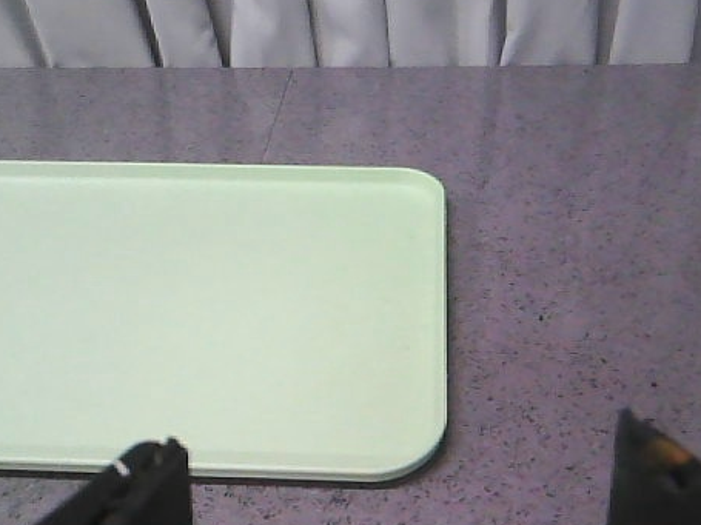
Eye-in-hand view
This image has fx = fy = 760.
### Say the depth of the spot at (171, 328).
approx. 0.420 m

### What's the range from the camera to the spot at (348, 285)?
approx. 0.445 m

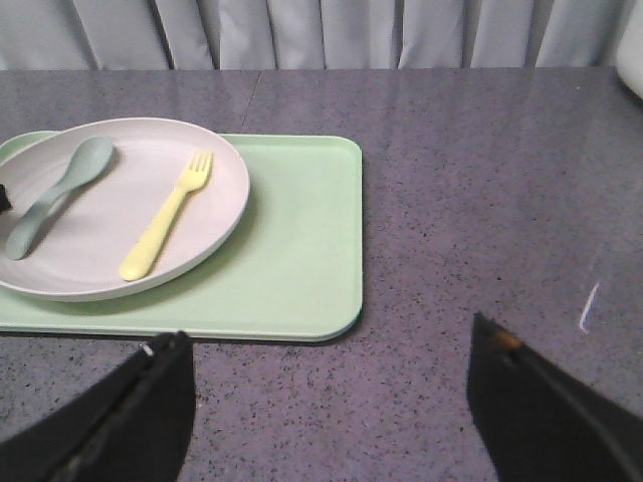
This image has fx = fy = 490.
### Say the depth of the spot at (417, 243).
approx. 0.407 m

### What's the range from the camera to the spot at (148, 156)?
approx. 0.521 m

